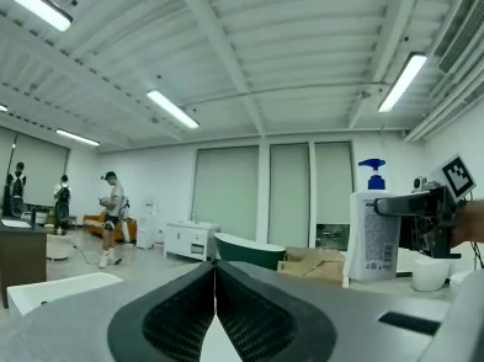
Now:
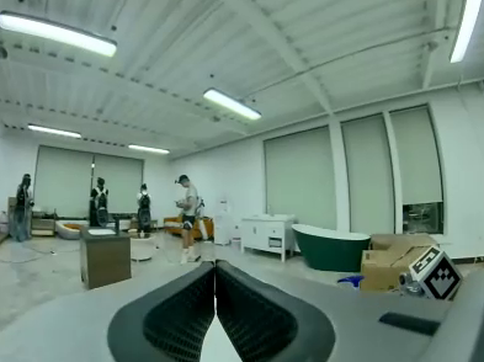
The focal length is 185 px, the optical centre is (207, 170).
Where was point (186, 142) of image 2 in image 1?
[119, 137]
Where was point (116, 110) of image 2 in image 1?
[51, 89]
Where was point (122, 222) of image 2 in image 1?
[39, 215]
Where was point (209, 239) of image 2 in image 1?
[131, 242]
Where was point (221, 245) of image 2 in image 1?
[142, 249]
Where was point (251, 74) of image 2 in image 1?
[198, 85]
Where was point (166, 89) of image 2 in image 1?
[110, 79]
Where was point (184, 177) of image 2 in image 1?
[111, 174]
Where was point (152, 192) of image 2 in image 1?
[73, 186]
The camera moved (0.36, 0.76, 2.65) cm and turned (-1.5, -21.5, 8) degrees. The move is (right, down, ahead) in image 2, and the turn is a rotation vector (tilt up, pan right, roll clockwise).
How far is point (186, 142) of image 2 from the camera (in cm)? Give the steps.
Same point in image 1: (119, 137)
Lens distortion: too large to triangulate
Depth by eye ≈ 546.6 cm
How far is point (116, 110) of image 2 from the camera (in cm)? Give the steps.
Same point in image 1: (51, 89)
Lens distortion: too large to triangulate
Depth by eye ≈ 344.6 cm
